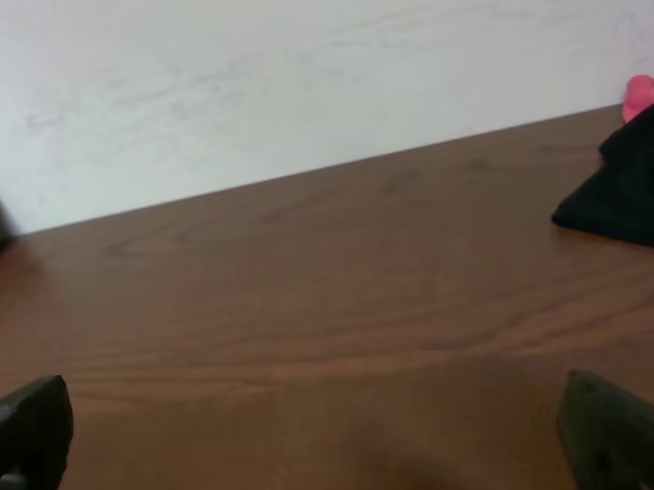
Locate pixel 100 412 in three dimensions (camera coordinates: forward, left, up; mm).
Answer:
(352, 162, -120)

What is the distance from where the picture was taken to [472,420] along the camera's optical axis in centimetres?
27.8

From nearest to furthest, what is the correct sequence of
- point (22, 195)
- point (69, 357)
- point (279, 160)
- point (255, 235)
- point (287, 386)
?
1. point (287, 386)
2. point (69, 357)
3. point (255, 235)
4. point (279, 160)
5. point (22, 195)

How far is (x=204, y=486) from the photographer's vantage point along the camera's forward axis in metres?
0.283

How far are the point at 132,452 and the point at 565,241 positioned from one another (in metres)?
0.344

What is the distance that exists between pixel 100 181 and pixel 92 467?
0.409 meters

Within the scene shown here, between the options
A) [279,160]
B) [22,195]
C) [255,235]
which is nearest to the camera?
[255,235]

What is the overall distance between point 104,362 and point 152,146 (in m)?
0.291

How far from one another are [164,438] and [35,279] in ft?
1.118

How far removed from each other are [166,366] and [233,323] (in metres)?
0.061

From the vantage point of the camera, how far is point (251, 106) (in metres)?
0.559

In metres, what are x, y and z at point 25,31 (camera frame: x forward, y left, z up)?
(0.529, 0.334, 0.236)

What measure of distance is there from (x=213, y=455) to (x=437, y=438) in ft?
0.433

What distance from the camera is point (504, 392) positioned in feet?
0.946

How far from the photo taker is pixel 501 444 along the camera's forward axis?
26.2cm

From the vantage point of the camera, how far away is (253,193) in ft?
1.974

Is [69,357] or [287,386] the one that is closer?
[287,386]

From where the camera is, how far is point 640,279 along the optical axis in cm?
33.6

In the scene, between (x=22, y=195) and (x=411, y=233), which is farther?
(x=22, y=195)

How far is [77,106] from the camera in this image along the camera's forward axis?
1.876 feet

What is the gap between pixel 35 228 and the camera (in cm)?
67.2

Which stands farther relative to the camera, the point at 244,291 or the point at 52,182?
the point at 52,182

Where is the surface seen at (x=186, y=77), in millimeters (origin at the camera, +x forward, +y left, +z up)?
(545, 158, 188)
